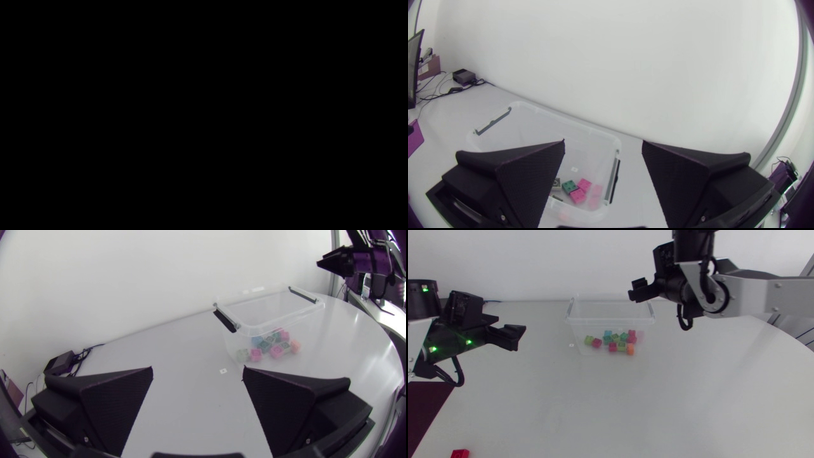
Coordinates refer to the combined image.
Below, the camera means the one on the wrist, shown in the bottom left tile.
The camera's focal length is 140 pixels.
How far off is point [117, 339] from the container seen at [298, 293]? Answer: 792 mm
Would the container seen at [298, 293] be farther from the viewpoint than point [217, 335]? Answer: no
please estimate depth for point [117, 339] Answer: 634 mm
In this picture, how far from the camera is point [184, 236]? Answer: 472 mm
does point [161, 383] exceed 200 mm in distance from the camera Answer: yes
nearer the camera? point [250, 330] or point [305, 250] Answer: point [250, 330]
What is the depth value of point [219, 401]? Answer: 328 mm
